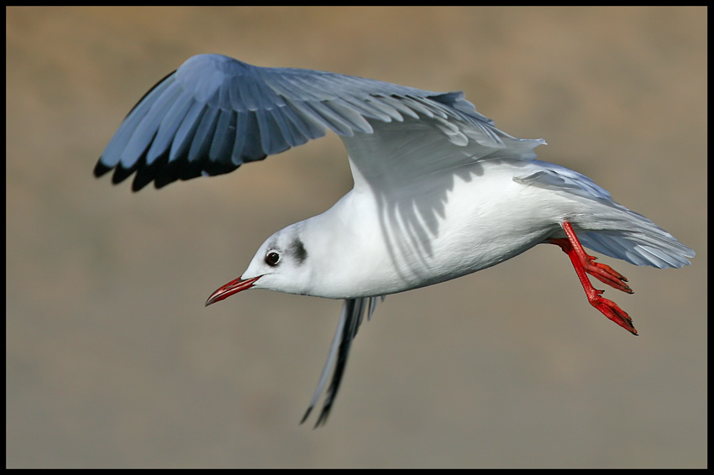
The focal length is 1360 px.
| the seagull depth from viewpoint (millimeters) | 987 |
